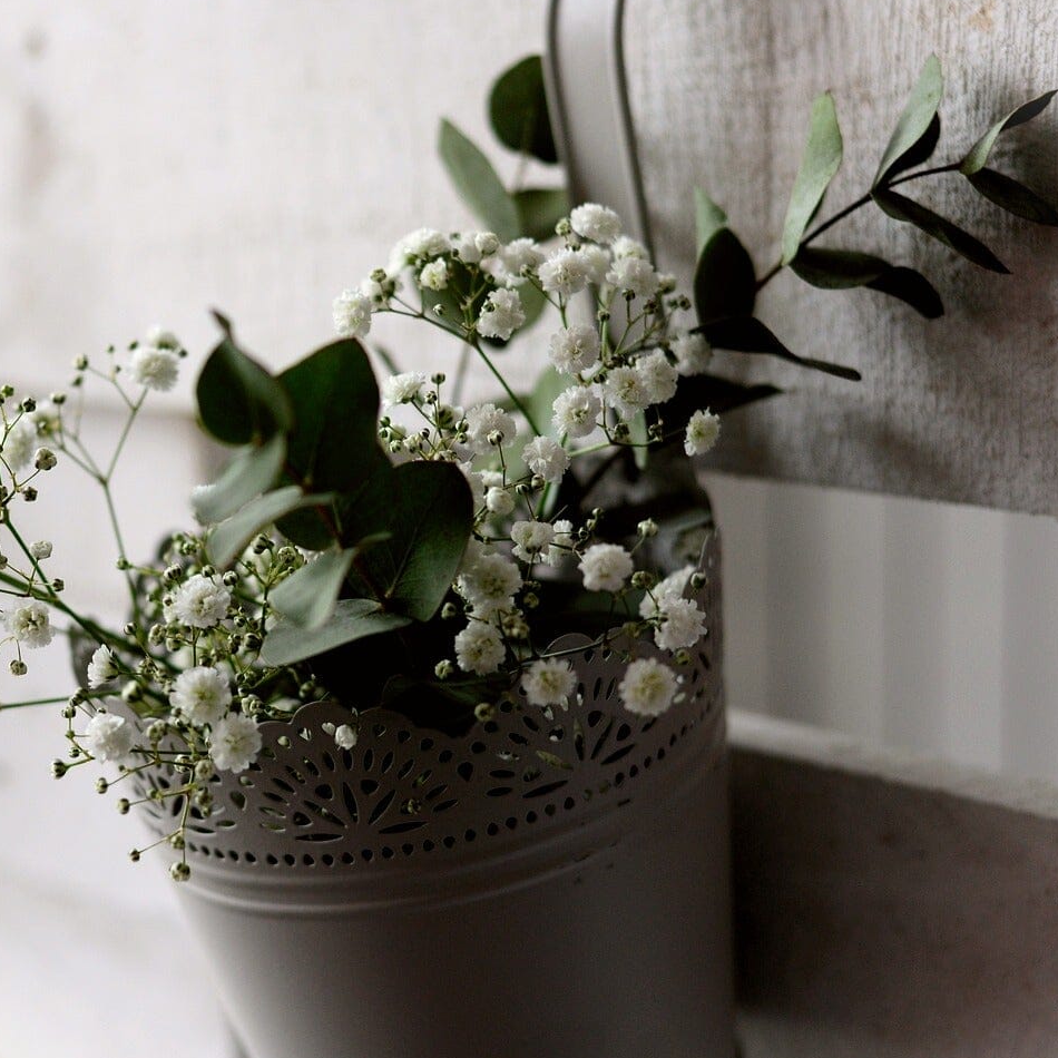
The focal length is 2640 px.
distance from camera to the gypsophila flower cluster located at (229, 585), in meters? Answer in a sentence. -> In this image, the depth of the gypsophila flower cluster located at (229, 585) is roughly 0.558 meters.
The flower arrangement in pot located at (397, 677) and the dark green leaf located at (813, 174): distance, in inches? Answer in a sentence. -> A string stretched from the flower arrangement in pot located at (397, 677) to the dark green leaf located at (813, 174) would measure 5.5 inches.
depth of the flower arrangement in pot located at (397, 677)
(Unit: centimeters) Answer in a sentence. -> Looking through the camera, the flower arrangement in pot located at (397, 677) is about 54.3 centimeters away.
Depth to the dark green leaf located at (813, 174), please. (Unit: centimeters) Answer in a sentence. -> The depth of the dark green leaf located at (813, 174) is 56.0 centimeters.
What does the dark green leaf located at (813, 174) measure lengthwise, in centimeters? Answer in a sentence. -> A ruler laid along the dark green leaf located at (813, 174) would read about 3.6 centimeters.
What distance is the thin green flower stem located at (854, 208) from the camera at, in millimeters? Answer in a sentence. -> The depth of the thin green flower stem located at (854, 208) is 565 millimeters.
